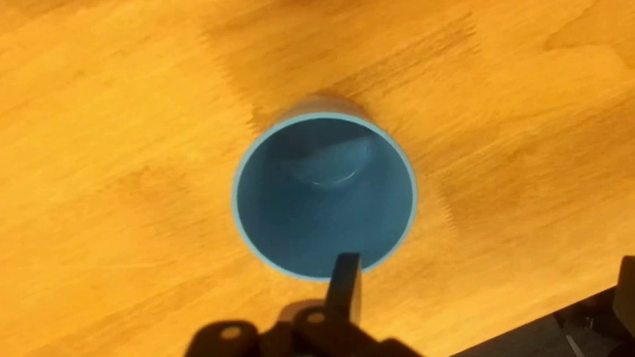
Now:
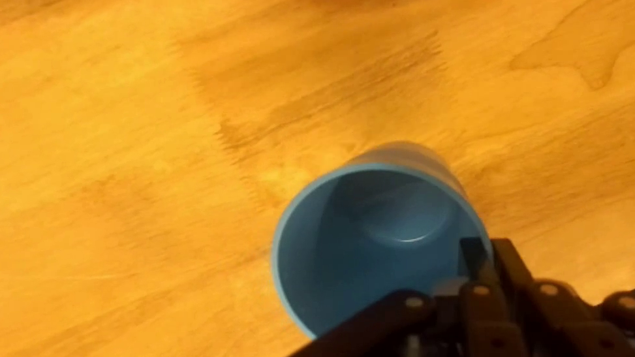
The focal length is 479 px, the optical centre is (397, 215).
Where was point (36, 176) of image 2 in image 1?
[72, 169]
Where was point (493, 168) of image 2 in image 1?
[525, 149]
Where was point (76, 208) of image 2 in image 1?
[113, 200]
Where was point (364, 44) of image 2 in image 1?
[397, 27]
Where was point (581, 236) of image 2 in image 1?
[612, 215]
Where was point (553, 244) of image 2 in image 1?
[583, 223]
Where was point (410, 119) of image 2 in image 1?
[442, 103]
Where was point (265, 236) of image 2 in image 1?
hidden
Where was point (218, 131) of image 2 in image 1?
[250, 120]
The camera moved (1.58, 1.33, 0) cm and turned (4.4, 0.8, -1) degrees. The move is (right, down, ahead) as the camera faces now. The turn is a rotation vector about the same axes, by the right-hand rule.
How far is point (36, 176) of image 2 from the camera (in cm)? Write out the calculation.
Match in image 1: (72, 169)
Lens distortion: small
Without the rotation = (72, 169) rotated by (-4.4, -0.8, 1) degrees = (64, 200)
Disparity in x = 64 − 36 = 28 px
Pixels from centre = 64 − 397 = -333 px
Depth = (focal length × move right − pixels from centre × move ahead) ÷ disparity = (479 × 1.58 − (-333) × 0) ÷ 28 = (756.82 − 0) ÷ 28 = 756.82 ÷ 28 = 27.0 cm
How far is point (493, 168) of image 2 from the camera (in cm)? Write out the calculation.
Match in image 1: (525, 149)
Lens distortion: small
Without the rotation = (525, 149) rotated by (-4.4, -0.8, 1) degrees = (518, 188)
Disparity in x = 518 − 493 = 25 px
Pixels from centre = 518 − 397 = 121 px
Depth = (focal length × move right − pixels from centre × move ahead) ÷ disparity = (479 × 1.58 − 121 × 0) ÷ 25 = (756.82 − 0) ÷ 25 = 756.82 ÷ 25 = 30.3 cm
